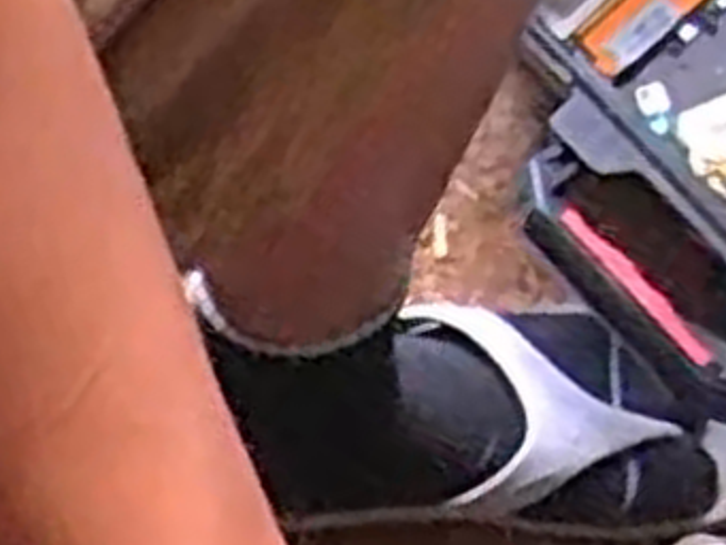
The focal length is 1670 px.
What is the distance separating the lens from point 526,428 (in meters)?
0.706

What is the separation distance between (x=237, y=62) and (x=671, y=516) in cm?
41.1

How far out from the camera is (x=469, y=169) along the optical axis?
0.805 meters

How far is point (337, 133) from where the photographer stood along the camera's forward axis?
0.413m

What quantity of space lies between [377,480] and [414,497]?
1.7 centimetres

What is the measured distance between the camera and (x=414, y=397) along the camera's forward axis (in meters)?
0.721

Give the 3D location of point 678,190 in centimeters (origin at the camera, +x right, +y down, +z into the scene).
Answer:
(13.0, -3.4, 68.1)

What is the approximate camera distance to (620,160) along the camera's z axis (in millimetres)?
686

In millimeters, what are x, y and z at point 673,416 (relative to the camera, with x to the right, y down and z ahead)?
(134, 62, 713)

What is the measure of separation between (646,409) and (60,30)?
0.439 metres

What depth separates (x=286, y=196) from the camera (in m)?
0.430

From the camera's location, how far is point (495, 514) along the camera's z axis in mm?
727

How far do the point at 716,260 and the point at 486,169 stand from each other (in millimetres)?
154

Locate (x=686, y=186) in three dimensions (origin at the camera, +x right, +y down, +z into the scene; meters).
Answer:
(0.134, -0.036, 0.680)

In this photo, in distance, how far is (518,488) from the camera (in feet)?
2.319

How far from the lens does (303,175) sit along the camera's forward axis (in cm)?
42.5
